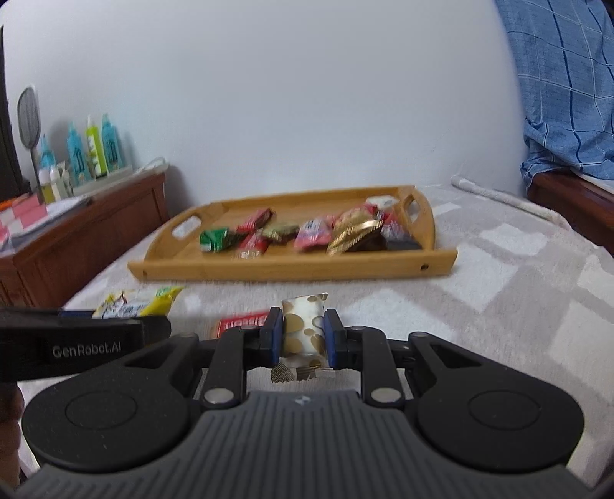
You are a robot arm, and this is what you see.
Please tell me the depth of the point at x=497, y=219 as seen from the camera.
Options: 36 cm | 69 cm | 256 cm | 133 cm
36 cm

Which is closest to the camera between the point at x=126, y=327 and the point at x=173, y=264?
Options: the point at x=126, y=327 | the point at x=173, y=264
the point at x=126, y=327

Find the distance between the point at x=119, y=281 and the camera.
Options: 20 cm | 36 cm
36 cm

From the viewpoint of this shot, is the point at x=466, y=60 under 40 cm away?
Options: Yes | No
No

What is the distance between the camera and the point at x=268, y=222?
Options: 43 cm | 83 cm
43 cm

